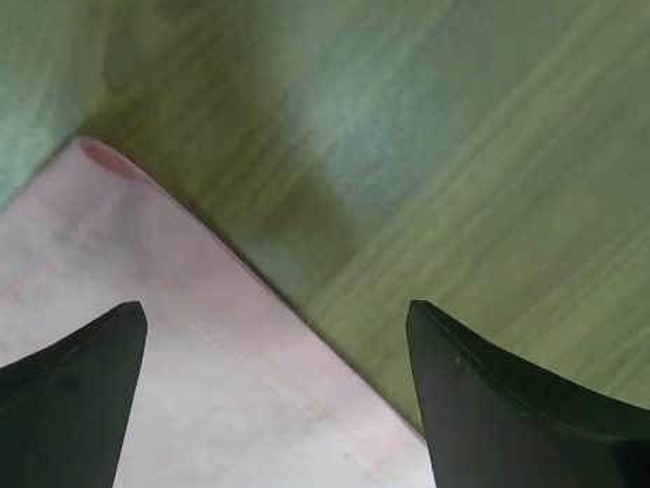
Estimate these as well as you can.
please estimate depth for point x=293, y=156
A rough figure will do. 16 cm
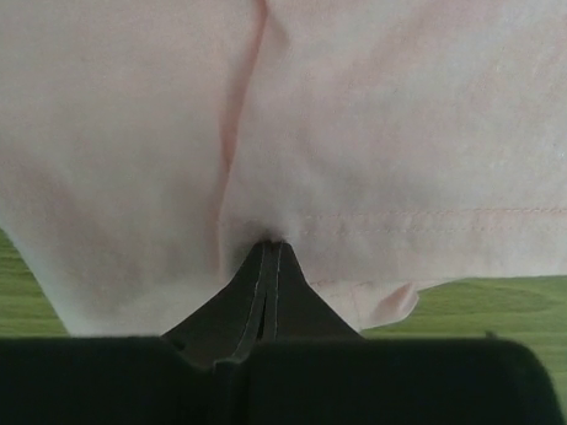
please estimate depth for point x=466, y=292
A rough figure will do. 19 cm
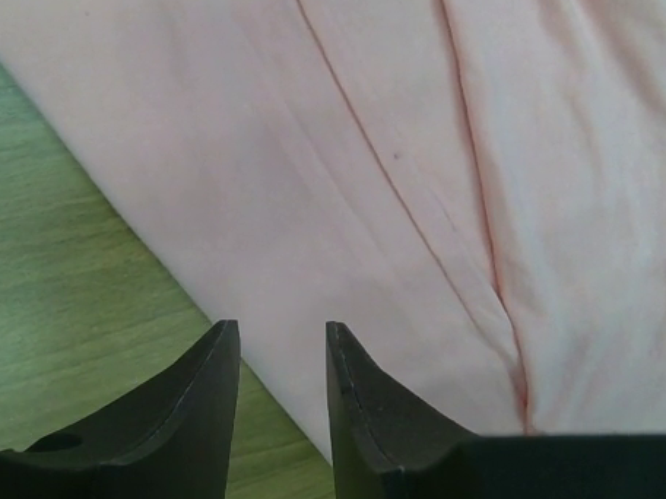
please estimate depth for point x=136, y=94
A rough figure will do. 19 cm
